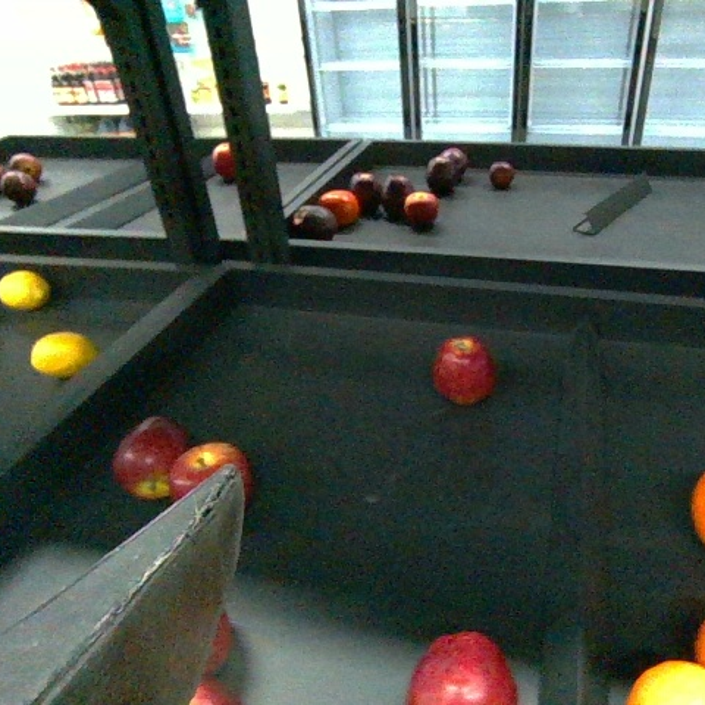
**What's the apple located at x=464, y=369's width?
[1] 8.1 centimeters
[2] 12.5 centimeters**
1

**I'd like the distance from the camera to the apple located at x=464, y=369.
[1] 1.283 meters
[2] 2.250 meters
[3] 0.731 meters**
3

